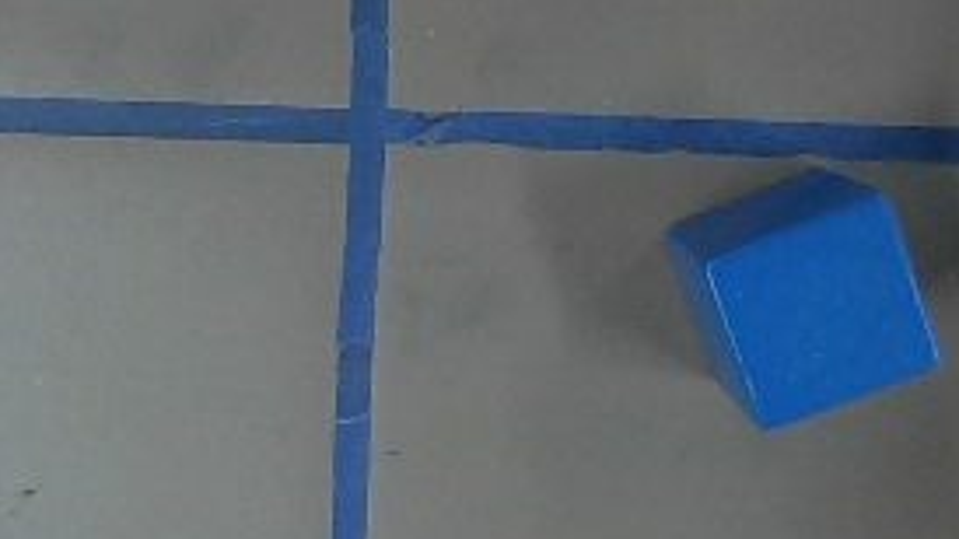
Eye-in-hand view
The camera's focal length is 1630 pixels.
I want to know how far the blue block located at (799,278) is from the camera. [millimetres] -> ~408 mm
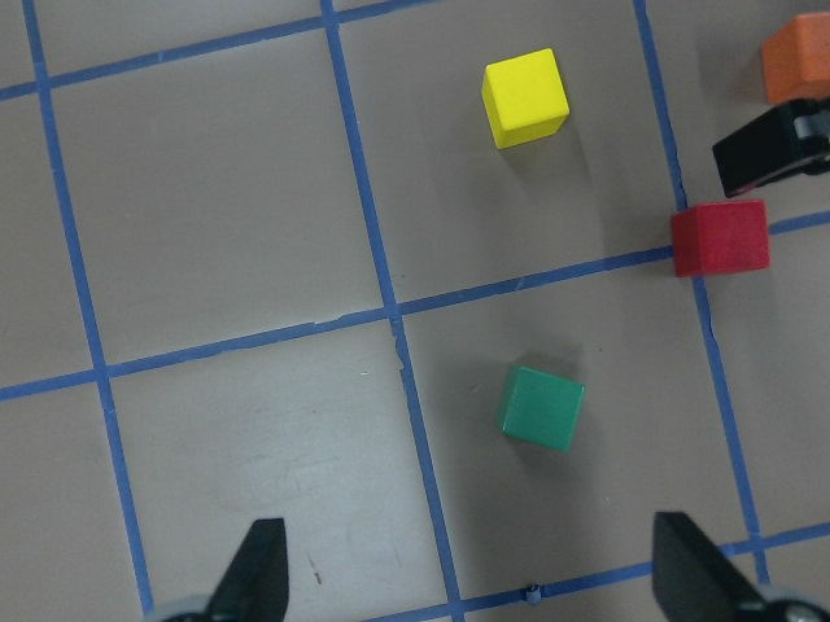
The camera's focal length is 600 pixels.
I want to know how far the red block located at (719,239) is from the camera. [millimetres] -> ~422 mm
